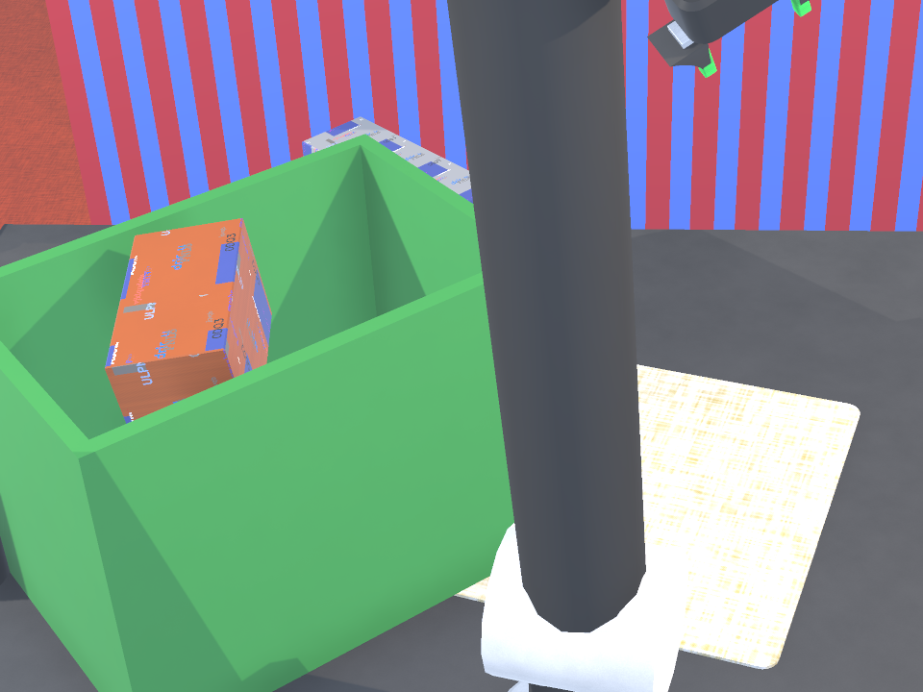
- Does the box at (187, 316) sit beyond the 210 cm mark from the camera? Write 1 for yes and 0 for no.
= 0
- How long would a straight line from the box at (187, 316) to pixel (328, 463) be? Give it in cm. No need to be exact.
= 11
- Say the depth of pixel (757, 274). Give it in cm. No need to be exact.
= 135
- Estimate depth: pixel (269, 291). Give it in cm. No need to be exact.
= 110
- distance from pixel (160, 210) to pixel (757, 274)? Give it in cm. No need to be exact.
= 53
- I'm wondering how far pixel (767, 479) is from pixel (269, 291). Give it in cm. No need to be exact.
= 36
